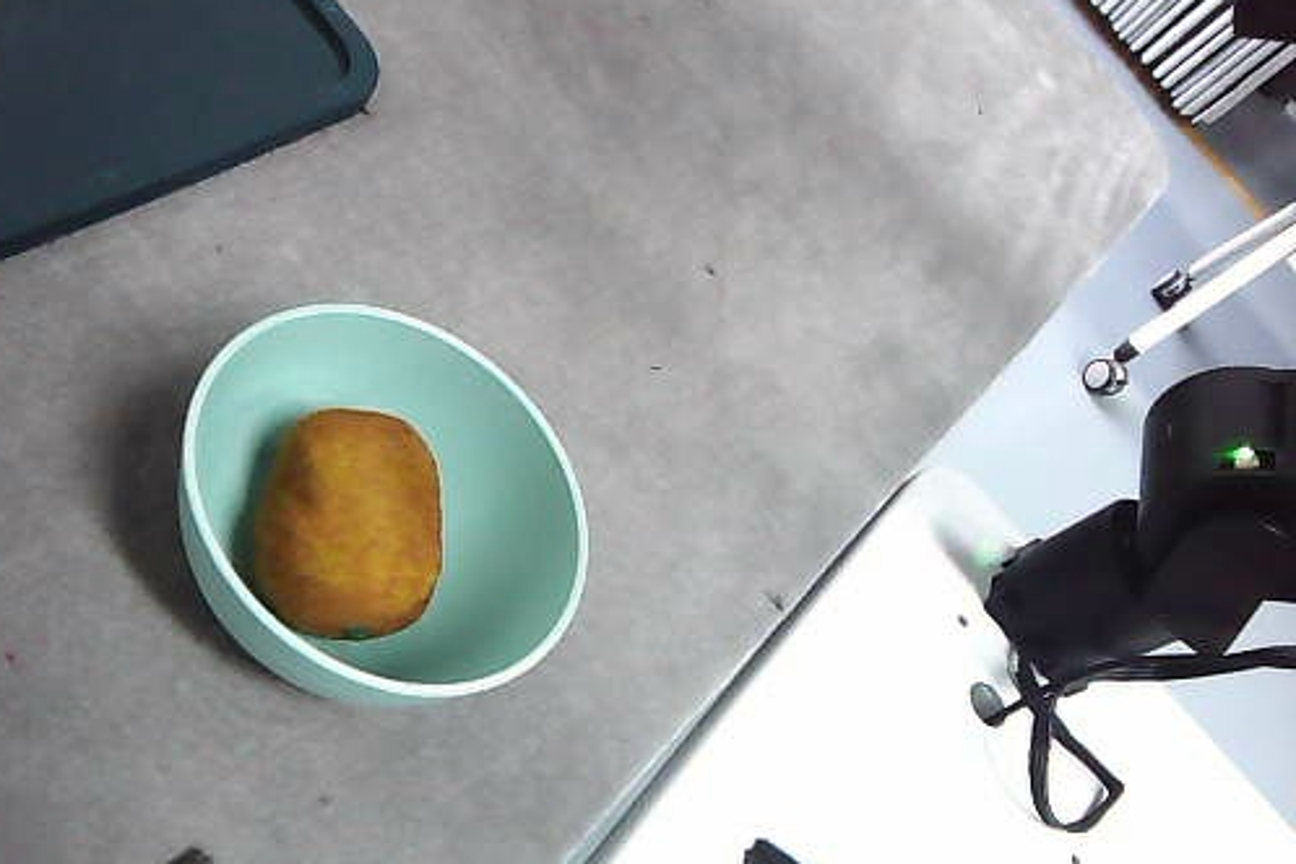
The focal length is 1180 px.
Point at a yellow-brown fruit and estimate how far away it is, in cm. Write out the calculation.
Pixel: (347, 519)
Opposite edges: (347, 409), (347, 638)
Apparent size = 638 − 409 = 229 px
Physical size ≈ 6.7 cm
Distance from the camera = focal length × physical size ÷ apparent size = 1180 × 6.7 ÷ 229 = 34.5 cm
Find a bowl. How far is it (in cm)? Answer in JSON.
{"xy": [532, 529], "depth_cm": 36.5}
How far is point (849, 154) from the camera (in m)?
0.627
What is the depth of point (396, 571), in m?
0.328
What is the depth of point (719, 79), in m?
0.595
